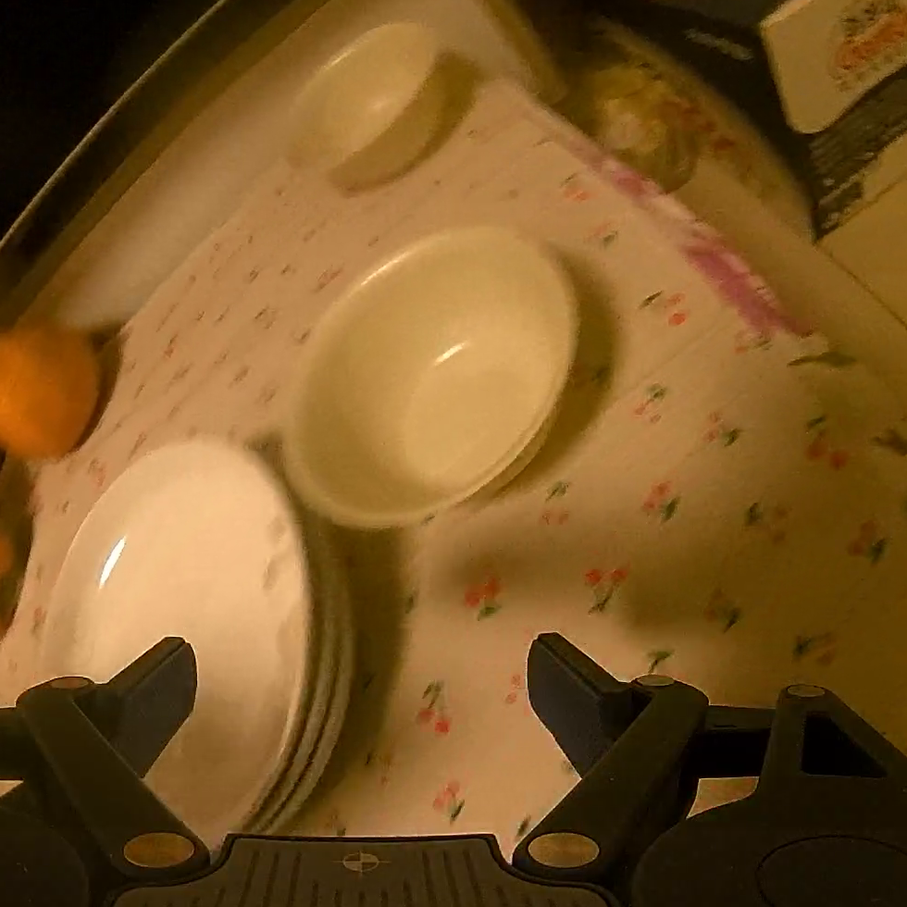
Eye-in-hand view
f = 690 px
How wide should I open the fingers to get around the cream bowl?

Approximately 11.4 cm

What's the depth of the cream bowl in this frame?

Approximately 26.9 cm

